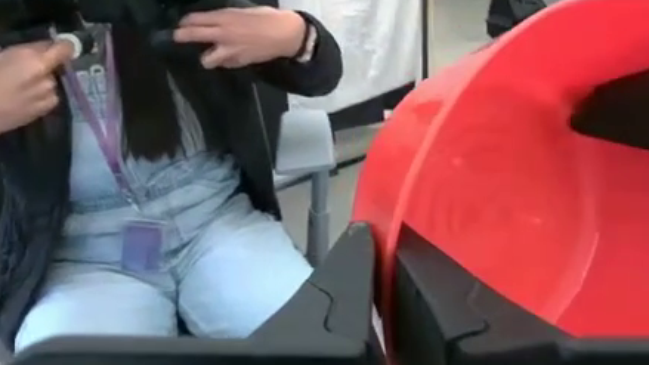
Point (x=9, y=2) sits 0.407 m from the camera.
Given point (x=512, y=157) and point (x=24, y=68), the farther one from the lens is point (x=24, y=68).
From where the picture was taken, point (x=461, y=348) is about 0.059 m away.
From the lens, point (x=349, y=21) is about 2.017 m away.
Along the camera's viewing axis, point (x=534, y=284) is 0.163 m out.
